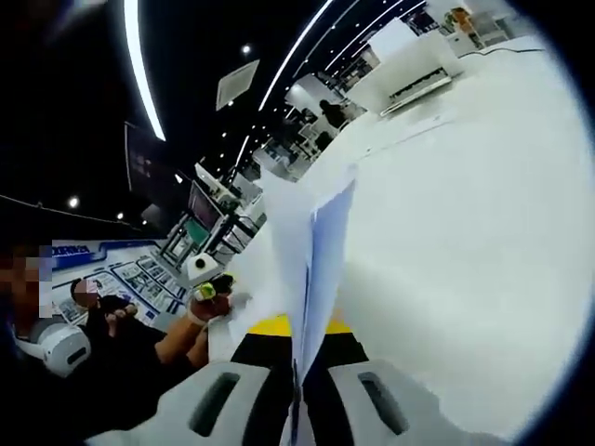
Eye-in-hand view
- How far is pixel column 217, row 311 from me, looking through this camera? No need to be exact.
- About 0.40m.
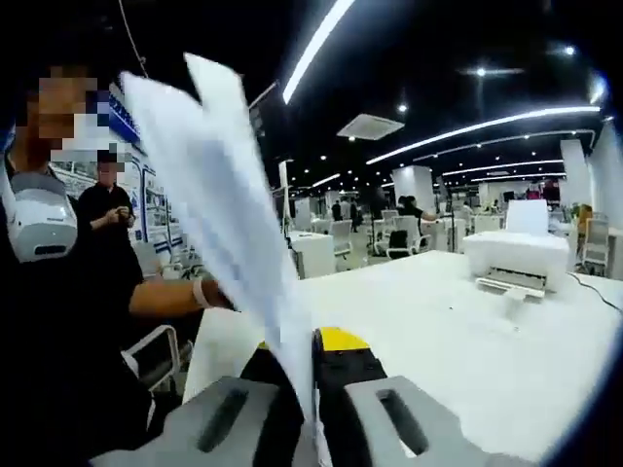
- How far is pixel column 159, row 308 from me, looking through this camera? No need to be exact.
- About 0.32m.
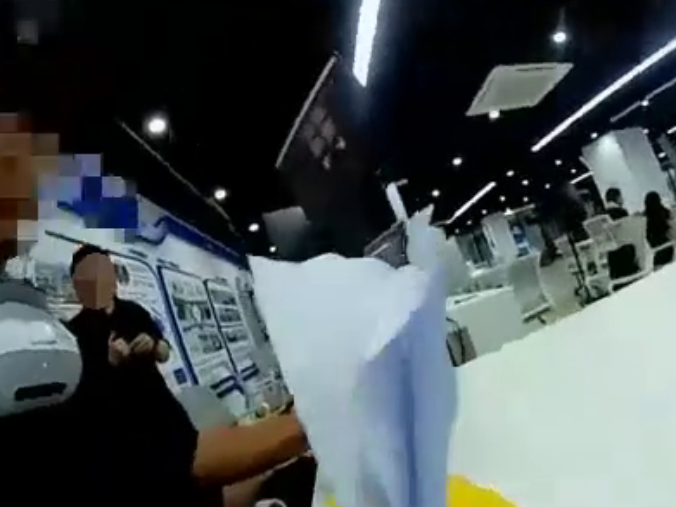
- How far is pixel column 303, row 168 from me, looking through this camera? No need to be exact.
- About 1.23m.
